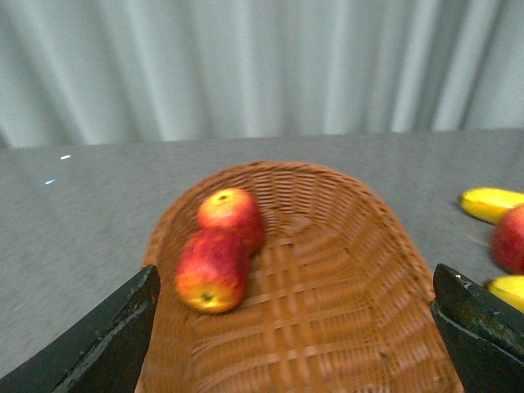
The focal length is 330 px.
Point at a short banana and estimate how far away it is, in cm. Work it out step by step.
Location: (486, 204)
Edges: (488, 221), (494, 188)
Apparent span = √((494 - 488)² + (221 - 188)²) = 34 px
Physical span ≈ 3.5 cm
Distance = focal length · physical span / apparent span = 330 · 3.5 / 34 = 34.0 cm
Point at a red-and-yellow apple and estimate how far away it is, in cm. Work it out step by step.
Location: (211, 272)
Edges: (204, 311), (220, 228)
Apparent span = √((220 - 204)² + (311 - 228)²) = 85 px
Physical span ≈ 6.6 cm
Distance = focal length · physical span / apparent span = 330 · 6.6 / 85 = 25.6 cm
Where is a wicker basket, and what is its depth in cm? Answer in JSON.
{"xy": [333, 315], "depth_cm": 26.4}
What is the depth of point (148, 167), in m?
0.468
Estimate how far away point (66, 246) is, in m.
0.354
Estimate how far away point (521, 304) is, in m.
0.204
